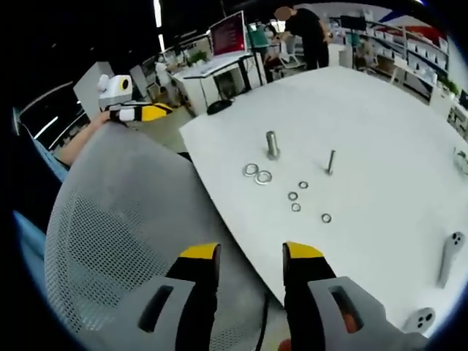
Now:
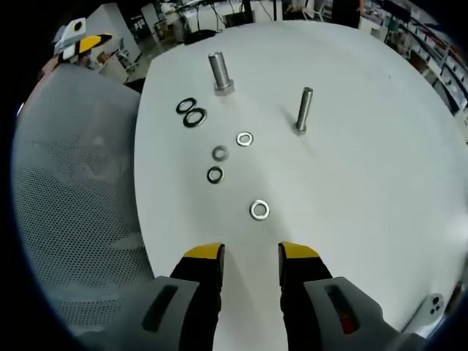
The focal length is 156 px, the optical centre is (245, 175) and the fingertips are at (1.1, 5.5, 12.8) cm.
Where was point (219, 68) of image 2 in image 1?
[273, 143]
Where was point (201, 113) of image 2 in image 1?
[267, 174]
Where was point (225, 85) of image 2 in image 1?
[276, 153]
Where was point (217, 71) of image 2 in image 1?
[272, 145]
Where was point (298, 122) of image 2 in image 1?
[329, 168]
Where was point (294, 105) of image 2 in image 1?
[322, 157]
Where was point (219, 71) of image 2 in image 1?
[273, 145]
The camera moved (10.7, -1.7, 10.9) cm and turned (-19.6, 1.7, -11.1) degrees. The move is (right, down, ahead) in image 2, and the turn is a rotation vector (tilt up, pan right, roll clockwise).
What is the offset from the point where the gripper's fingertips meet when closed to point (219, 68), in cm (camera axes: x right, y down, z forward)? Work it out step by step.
Match in image 1: (273, 143)
Lens distortion: too large to triangulate
Depth by eye: about 16.6 cm
Right of the camera: about -3.3 cm
Down from the camera: about -14.0 cm
From the fingertips = (right, down, depth) - fingertips = (-3.3, -14.0, 16.6) - (1.1, 5.5, 12.8) = (-4.4, -19.5, 3.8) cm
Between the fingers? no
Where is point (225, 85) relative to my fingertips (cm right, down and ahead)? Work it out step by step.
Match in image 1: (276, 153)
Lens distortion: too large to triangulate
Depth by eye: about 19.4 cm
Right of the camera: about -2.8 cm
Down from the camera: about -12.9 cm
From the fingertips = (right, down, depth) - fingertips = (-2.8, -12.9, 19.4) - (1.1, 5.5, 12.8) = (-3.9, -18.4, 6.6) cm
Between the fingers? no
